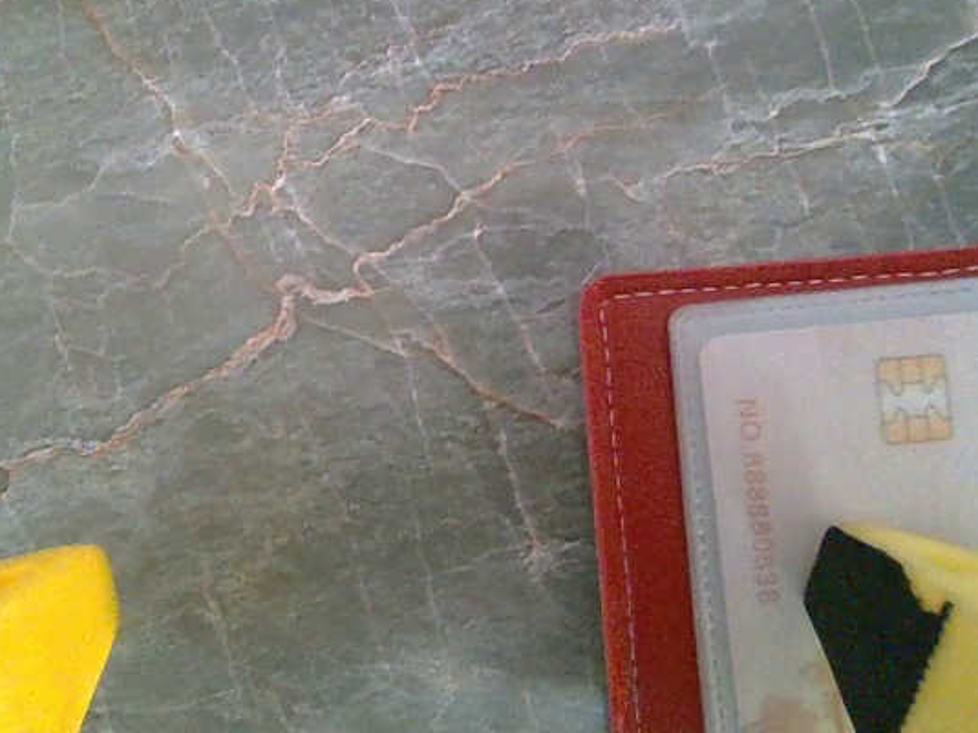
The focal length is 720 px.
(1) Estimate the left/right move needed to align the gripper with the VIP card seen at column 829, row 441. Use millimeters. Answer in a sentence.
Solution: I need to move sideways to line up with the VIP card seen at column 829, row 441, and the move is 48 mm to the right.
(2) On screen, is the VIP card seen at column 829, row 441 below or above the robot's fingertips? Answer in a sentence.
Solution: In the frame, the VIP card seen at column 829, row 441 is above the robot's fingertips.
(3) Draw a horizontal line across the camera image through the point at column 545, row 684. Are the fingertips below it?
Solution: No.
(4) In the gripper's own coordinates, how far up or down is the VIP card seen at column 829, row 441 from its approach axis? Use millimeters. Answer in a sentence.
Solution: In end-effector coordinates, the vertical delta from the gripper's pointing axis to the VIP card seen at column 829, row 441 is 14 mm up.
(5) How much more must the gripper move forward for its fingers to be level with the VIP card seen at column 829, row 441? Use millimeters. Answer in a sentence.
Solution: The VIP card seen at column 829, row 441 lies ahead of the gripper tips, along the gripper axis, by 8 mm.
